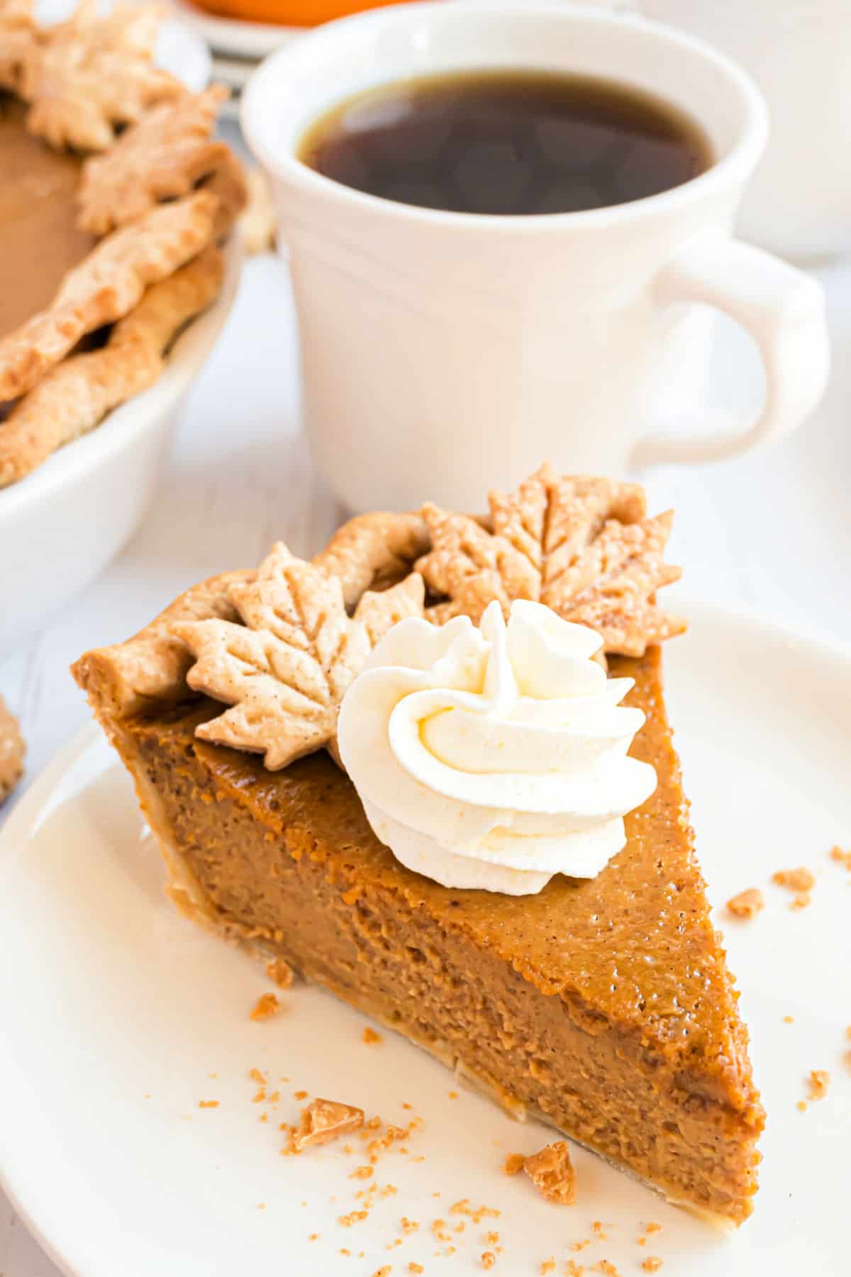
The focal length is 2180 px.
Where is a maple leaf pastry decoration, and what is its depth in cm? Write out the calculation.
Pixel: (557, 558)
Edges: (431, 543), (679, 571)
Apparent span = sqrt((679 - 431)^2 + (571 - 543)^2) = 250 px
Actual span: about 4.0 cm
Depth = focal length * actual span / apparent span = 2180 * 4.0 / 250 = 34.9 cm
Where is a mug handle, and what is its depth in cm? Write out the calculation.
Pixel: (772, 331)
Edges: (744, 451), (752, 247)
Apparent span = sqrt((752 - 744)^2 + (451 - 247)^2) = 204 px
Actual span: about 3.4 cm
Depth = focal length * actual span / apparent span = 2180 * 3.4 / 204 = 36.3 cm
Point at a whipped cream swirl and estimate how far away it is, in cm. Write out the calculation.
Pixel: (494, 750)
Edges: (351, 686), (627, 811)
Apparent span = sqrt((627 - 351)^2 + (811 - 686)^2) = 303 px
Actual span: about 4.3 cm
Depth = focal length * actual span / apparent span = 2180 * 4.3 / 303 = 30.9 cm
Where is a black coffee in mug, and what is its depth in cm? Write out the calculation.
Pixel: (508, 143)
Edges: (301, 140), (707, 143)
Apparent span = sqrt((707 - 301)^2 + (143 - 140)^2) = 406 px
Actual span: about 7.2 cm
Depth = focal length * actual span / apparent span = 2180 * 7.2 / 406 = 38.7 cm
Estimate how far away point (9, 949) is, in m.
0.33
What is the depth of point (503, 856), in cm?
31.0
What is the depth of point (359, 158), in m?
0.38
